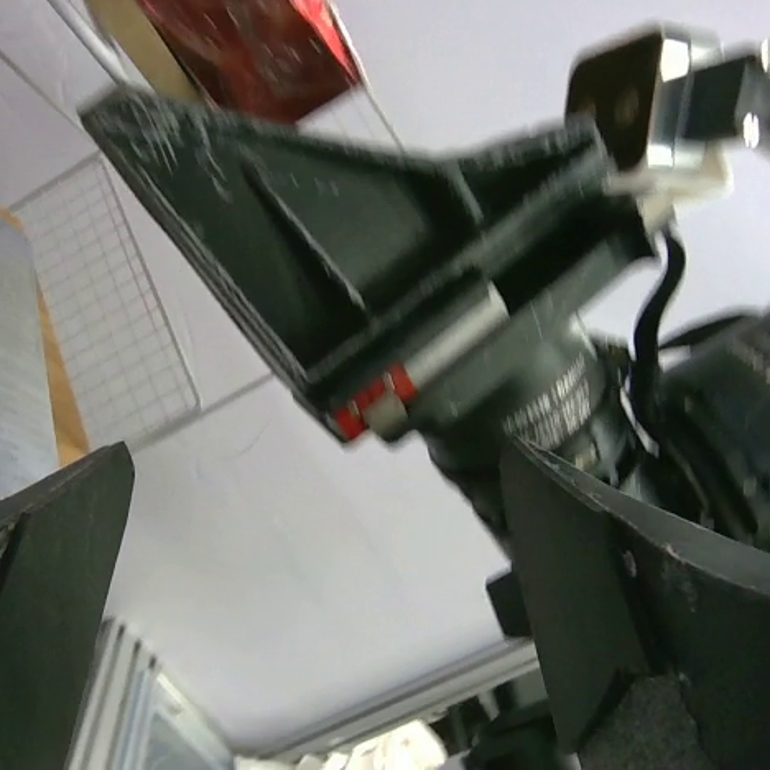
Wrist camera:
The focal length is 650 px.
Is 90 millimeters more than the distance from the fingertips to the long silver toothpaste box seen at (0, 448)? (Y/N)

N

